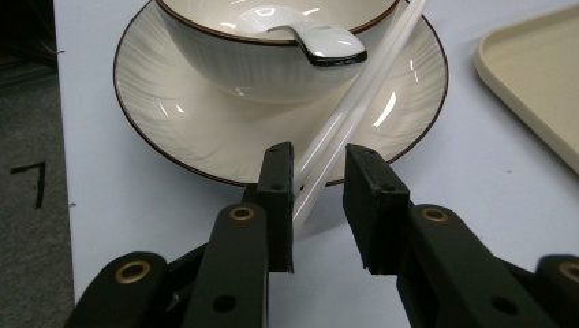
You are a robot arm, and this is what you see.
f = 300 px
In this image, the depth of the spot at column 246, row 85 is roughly 126 millimeters.
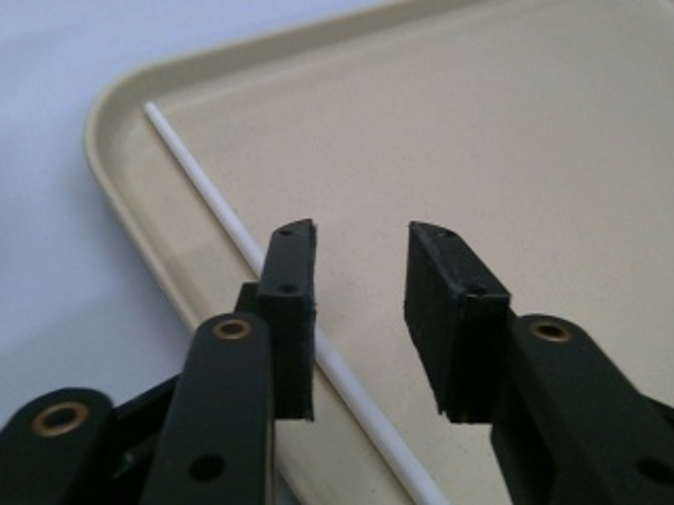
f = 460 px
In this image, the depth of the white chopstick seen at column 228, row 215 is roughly 132 millimeters.
